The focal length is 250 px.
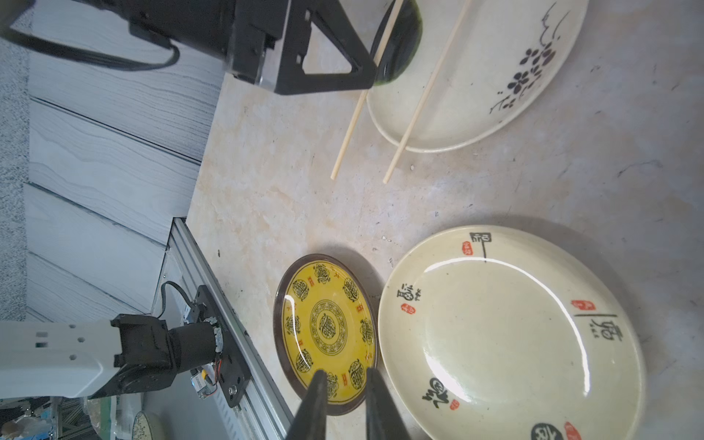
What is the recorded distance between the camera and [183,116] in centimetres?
47.0

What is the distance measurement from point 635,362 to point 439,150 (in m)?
0.16

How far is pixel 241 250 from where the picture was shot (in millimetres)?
391

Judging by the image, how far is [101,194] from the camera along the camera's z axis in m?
0.45

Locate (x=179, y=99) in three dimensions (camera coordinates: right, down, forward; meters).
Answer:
(-0.309, -0.231, 0.452)

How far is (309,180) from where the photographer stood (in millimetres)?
303

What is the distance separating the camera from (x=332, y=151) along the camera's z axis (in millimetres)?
281

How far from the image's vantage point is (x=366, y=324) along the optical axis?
9.24 inches

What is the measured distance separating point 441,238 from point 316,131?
19.6 cm

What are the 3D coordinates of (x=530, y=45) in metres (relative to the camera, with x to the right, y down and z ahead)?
(0.124, -0.120, 0.168)

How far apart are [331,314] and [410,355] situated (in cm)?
9.3

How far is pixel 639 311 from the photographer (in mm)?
135

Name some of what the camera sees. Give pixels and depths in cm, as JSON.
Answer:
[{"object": "yellow plate", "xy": [327, 323], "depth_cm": 26.9}, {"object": "cream plate", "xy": [495, 323], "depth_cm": 17.3}]

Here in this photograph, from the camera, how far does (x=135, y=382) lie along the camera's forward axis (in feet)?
1.02

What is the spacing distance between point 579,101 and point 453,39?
0.10 meters

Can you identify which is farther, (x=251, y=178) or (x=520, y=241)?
(x=251, y=178)

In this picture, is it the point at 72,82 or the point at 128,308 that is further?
the point at 128,308

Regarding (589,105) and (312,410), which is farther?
(589,105)
